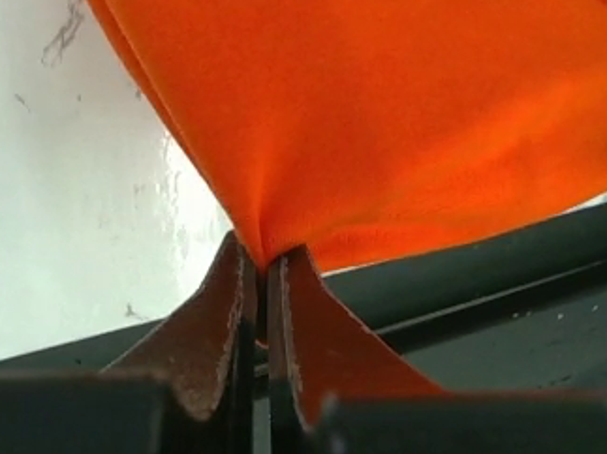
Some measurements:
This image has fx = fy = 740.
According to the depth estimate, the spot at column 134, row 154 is 23cm from the camera.
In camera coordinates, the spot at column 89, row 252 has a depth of 23cm.
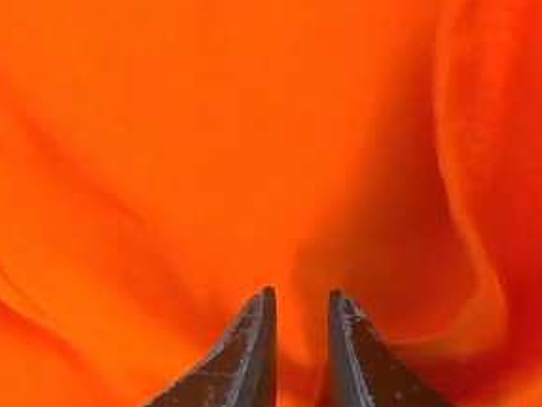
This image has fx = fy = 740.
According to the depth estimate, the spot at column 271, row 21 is 16cm from the camera.
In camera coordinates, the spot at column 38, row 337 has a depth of 18cm.
